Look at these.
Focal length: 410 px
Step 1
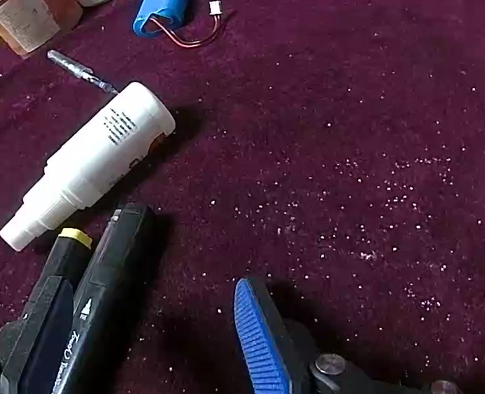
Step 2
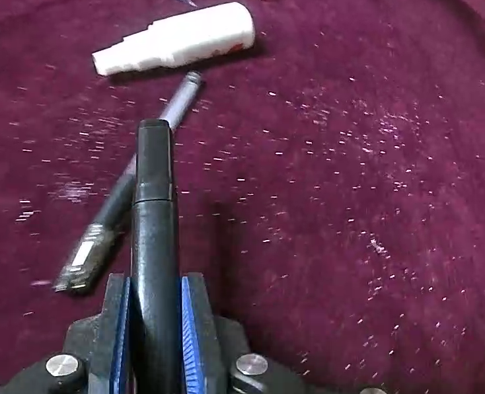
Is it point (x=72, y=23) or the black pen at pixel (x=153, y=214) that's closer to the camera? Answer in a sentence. Pretty sure it's the black pen at pixel (x=153, y=214).
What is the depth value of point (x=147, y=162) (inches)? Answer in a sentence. I'd estimate 5.4 inches.
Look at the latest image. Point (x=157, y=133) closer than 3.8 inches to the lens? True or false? false
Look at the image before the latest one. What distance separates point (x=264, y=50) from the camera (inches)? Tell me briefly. About 7.9 inches.
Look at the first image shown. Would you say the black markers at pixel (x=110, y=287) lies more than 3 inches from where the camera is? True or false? true
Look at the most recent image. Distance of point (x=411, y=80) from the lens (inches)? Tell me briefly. 9.8 inches or so.
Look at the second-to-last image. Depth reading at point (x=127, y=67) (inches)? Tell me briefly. 9.6 inches, roughly.
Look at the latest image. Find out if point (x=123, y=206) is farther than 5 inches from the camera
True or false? true
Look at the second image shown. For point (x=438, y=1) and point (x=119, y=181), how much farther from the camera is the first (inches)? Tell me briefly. Just about 5.1 inches.
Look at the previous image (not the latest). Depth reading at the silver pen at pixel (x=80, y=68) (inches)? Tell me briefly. 10.1 inches from the camera.
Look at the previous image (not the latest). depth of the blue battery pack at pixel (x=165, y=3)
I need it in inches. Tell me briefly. 9.5 inches, roughly.
